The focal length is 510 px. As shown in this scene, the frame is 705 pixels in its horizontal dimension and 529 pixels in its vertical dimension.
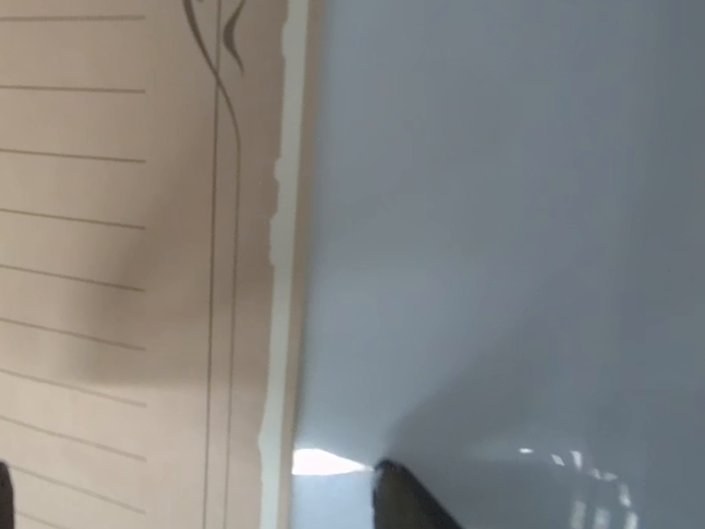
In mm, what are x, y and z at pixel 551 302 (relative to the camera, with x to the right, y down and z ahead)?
(28, 5, 91)

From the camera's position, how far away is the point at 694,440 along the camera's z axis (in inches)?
3.80

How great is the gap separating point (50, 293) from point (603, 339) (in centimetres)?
9.6

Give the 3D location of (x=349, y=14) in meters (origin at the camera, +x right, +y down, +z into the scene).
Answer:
(0.000, -0.035, 0.079)

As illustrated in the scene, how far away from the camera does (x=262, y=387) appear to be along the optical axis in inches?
3.95

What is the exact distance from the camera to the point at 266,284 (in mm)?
94

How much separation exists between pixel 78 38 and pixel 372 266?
0.208ft

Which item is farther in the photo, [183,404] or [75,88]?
[183,404]

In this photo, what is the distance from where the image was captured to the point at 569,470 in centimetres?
10.0

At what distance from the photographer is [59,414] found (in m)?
0.106

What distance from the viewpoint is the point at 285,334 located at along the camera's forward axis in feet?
0.317

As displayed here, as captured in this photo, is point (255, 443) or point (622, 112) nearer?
point (622, 112)

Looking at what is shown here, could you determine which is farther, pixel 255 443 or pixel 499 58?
pixel 255 443

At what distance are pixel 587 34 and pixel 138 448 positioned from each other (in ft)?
0.341

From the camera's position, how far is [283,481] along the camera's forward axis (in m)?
0.107

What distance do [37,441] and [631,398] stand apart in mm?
112

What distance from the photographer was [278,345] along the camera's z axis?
0.097 meters

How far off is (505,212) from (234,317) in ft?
0.155

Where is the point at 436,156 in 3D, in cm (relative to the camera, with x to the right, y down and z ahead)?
(1.2, -1.6, 8.5)

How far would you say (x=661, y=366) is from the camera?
0.307ft
